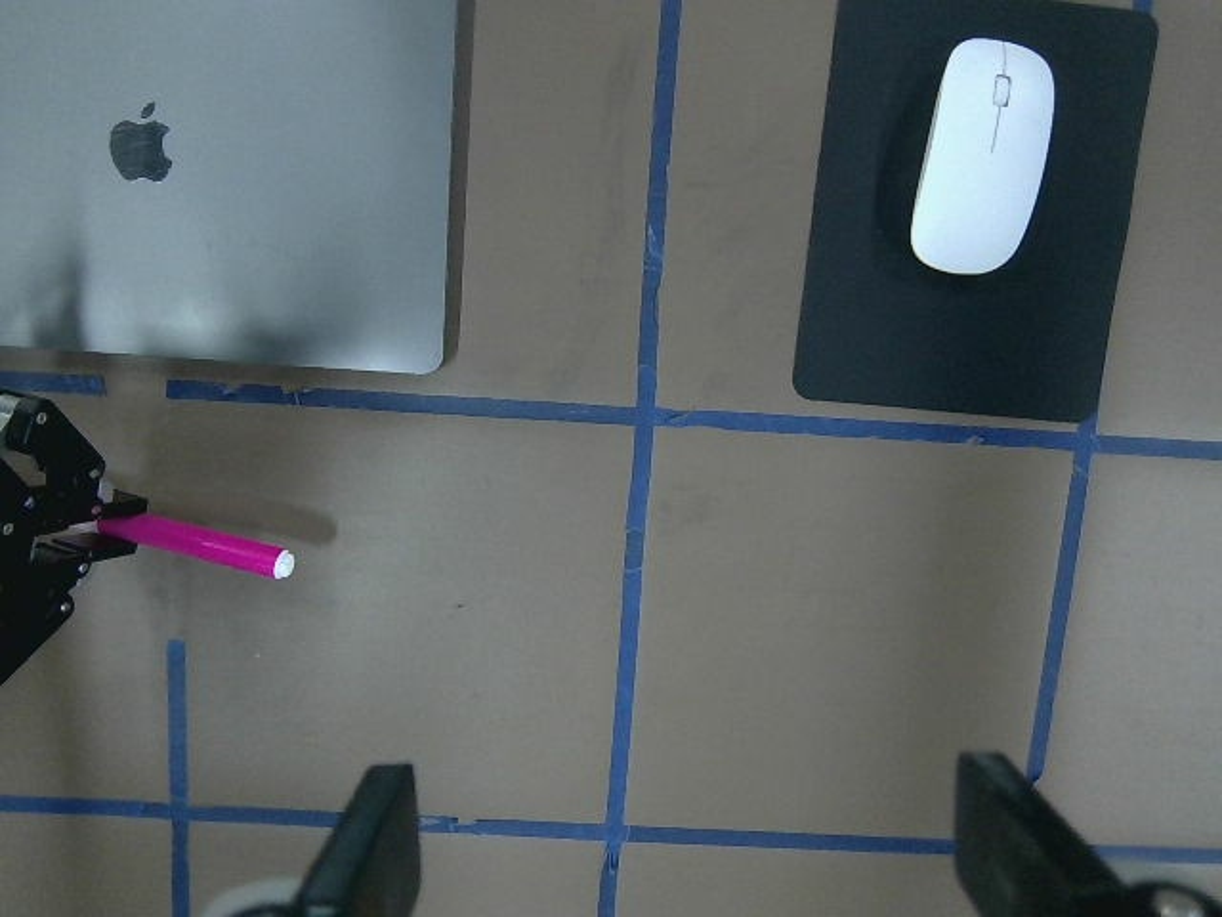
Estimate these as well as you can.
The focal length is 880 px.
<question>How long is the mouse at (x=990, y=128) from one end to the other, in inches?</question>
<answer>About 4.4 in.</answer>
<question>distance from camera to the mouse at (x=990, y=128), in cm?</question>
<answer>The mouse at (x=990, y=128) sits about 42.6 cm away.</answer>
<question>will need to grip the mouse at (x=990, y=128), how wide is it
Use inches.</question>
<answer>2.3 in wide.</answer>
